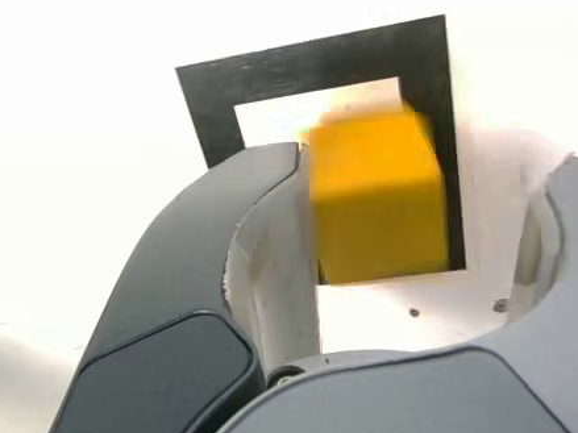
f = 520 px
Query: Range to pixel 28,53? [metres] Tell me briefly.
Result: The photo places pixel 28,53 at a depth of 0.193 metres.
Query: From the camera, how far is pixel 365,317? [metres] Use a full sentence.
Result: The estimated depth of pixel 365,317 from the camera is 0.240 metres.
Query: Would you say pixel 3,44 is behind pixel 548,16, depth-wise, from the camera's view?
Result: yep
